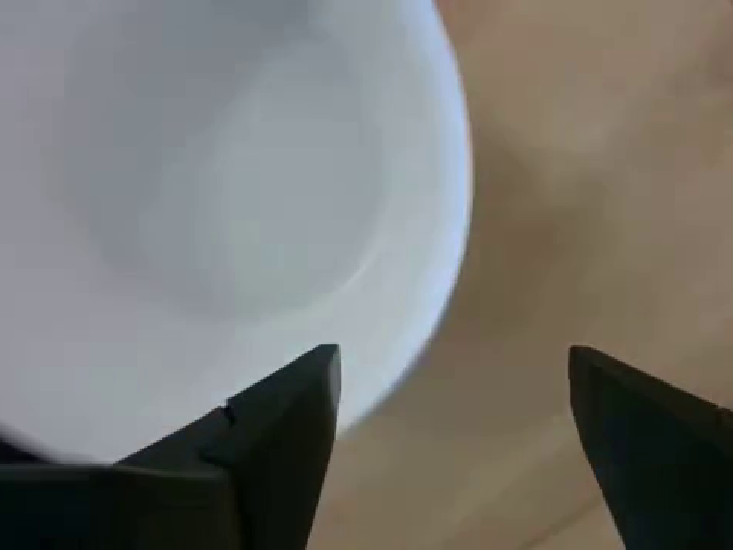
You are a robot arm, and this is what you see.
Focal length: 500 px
How far ahead of the fingertips is the white bowl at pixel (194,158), measured along the gripper's pointing direction?
a: 42 cm
b: 4 cm
c: 9 cm
d: 19 cm
Answer: c: 9 cm
Before approaching the white bowl, how far must I move horizontally and vertically to be lined up?
a: left by 9 cm; down by 4 cm
b: left by 9 cm; up by 4 cm
c: right by 9 cm; down by 4 cm
d: right by 9 cm; up by 4 cm
Answer: b: left by 9 cm; up by 4 cm
